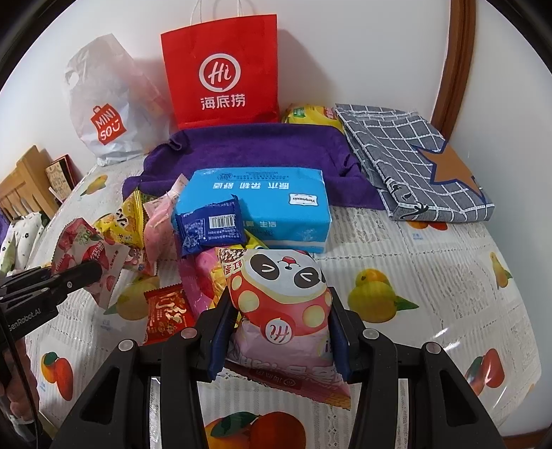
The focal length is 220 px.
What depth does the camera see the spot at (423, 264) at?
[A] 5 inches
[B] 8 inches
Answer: B
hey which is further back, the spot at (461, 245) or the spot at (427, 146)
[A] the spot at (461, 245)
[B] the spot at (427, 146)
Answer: B
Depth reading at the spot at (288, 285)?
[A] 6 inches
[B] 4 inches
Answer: B
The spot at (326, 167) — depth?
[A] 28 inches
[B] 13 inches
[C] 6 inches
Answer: B
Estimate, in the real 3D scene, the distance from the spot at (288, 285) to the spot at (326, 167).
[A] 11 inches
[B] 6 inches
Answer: A
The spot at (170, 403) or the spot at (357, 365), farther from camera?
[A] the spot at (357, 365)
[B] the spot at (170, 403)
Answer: A
